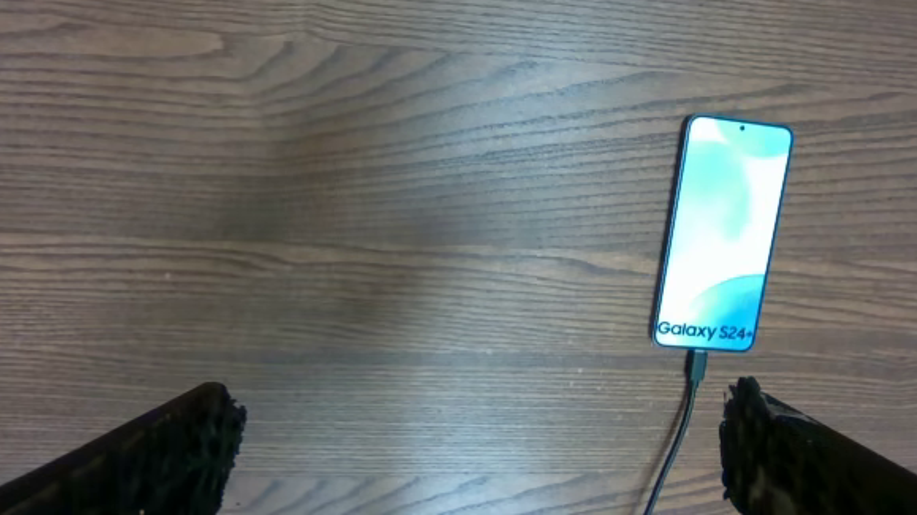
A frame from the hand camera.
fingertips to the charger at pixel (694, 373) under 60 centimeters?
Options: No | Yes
Yes
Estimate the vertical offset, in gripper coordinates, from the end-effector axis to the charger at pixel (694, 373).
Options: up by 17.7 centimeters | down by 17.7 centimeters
down by 17.7 centimeters
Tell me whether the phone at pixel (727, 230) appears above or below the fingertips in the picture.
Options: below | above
above
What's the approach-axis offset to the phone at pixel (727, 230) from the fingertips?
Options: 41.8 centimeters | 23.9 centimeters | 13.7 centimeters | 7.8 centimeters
23.9 centimeters
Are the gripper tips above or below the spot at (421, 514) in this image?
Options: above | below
above
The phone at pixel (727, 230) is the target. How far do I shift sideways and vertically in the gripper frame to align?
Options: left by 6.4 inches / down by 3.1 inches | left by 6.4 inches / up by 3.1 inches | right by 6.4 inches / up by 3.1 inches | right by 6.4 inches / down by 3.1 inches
right by 6.4 inches / down by 3.1 inches
